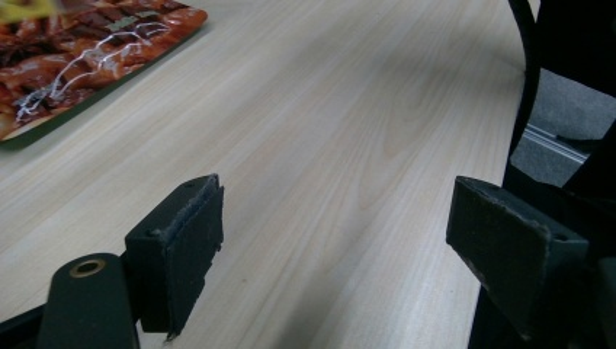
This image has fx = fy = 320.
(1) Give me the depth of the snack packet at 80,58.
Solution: 189 millimeters.
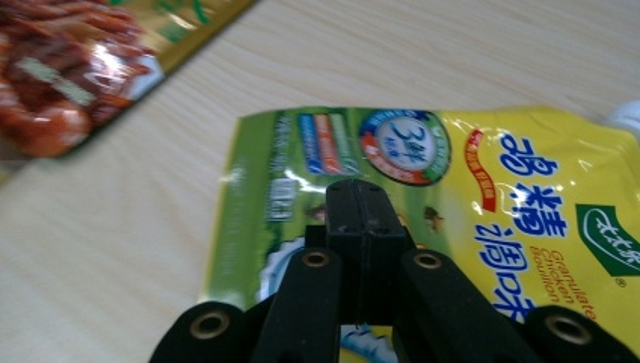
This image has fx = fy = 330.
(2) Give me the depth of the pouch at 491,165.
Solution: 141 millimeters.
